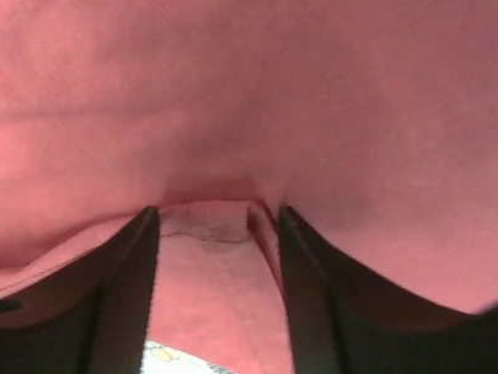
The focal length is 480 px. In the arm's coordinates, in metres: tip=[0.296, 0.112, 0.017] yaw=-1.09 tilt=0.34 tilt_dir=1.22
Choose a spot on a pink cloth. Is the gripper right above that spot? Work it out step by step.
Pink cloth: pixel (364, 41)
Where the gripper would land: (221, 205)
Gap right in the picture ≈ 0.034 m
Gap up in the picture ≈ 0.059 m
Picture right, in the arm's axes = (cos(yaw), sin(yaw)) = (cos(-1.09), sin(-1.09)) = (0.462, -0.887)
Picture up, in the arm's axes = (-sin(yaw), cos(yaw)) = (0.887, 0.462)
Move = gap right × picture right + gap up × picture up = 0.034 × (0.462, -0.887) + 0.059 × (0.887, 0.462) = (0.068, -0.003) m
New position = tip + move = (0.296, 0.112) + (0.068, -0.003) = (0.364, 0.109) m
Distance to move = √(0.068² + (-0.003)²) = 0.068 m
Lined up (within 0.02 m)? 0.068 ≥ 0.02, so no
